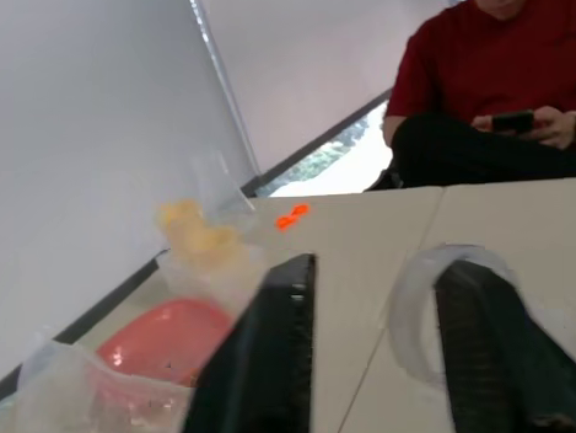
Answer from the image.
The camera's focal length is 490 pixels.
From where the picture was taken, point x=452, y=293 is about 8.6 cm away.
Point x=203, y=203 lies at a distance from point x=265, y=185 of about 41.0 cm.
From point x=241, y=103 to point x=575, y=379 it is 103.5 cm.
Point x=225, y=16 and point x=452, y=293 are 102.3 cm apart.
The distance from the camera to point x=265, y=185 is 112.3 cm.
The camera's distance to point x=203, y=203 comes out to 72.3 cm.
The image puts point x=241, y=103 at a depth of 105.3 cm.
